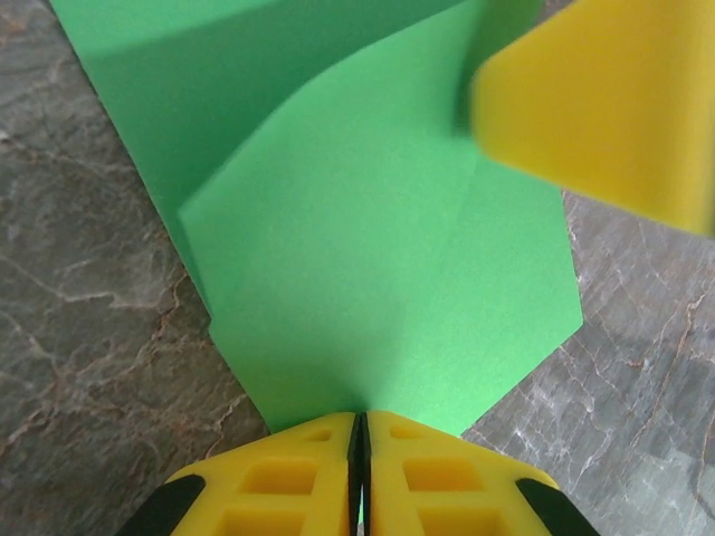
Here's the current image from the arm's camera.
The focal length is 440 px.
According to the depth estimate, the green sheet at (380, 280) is 0.09 meters from the camera.
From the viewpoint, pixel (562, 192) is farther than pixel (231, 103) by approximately 0.05 meters.
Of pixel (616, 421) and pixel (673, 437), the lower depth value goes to pixel (616, 421).
